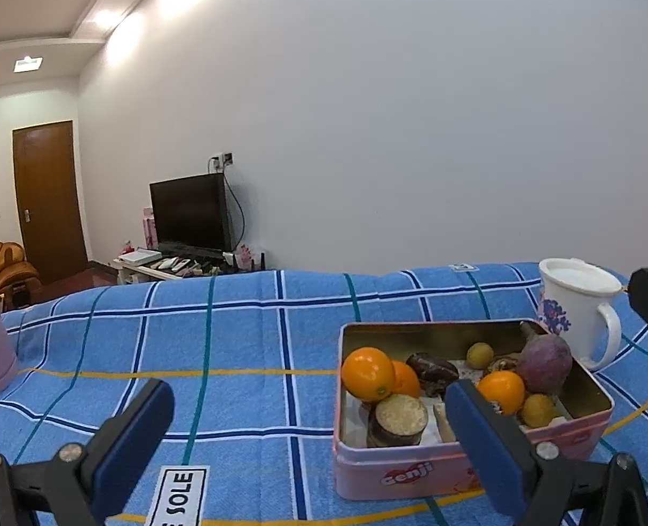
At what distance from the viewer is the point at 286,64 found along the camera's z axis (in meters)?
1.412

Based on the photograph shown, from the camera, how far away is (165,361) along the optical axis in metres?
0.290

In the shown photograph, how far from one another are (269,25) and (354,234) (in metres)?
1.228

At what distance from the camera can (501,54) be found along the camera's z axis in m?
0.906

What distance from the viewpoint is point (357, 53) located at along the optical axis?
121.5 cm

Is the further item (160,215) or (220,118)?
(160,215)

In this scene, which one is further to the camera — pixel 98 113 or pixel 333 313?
pixel 98 113

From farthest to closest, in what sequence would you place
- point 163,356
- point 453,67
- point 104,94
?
point 104,94, point 453,67, point 163,356

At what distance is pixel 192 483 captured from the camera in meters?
0.162

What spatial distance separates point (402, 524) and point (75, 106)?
16.370 feet

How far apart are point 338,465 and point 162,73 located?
105.48 inches

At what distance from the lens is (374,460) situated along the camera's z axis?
0.147 meters

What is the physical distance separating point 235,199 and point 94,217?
2684 millimetres

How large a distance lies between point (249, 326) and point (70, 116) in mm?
4702

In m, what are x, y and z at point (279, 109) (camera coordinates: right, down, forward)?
(-0.212, -0.778, 1.504)

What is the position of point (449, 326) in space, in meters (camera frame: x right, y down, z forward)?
(0.117, 0.057, 0.283)

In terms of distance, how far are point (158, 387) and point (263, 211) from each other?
167.6cm

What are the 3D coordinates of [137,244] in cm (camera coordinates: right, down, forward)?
(-170.8, -19.8, 265.2)

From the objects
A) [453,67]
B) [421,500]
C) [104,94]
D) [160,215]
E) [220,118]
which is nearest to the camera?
[421,500]

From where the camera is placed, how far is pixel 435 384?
0.234m

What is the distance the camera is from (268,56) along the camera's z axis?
145.0 centimetres

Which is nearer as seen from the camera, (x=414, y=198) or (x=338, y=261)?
(x=414, y=198)

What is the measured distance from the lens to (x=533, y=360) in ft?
0.673
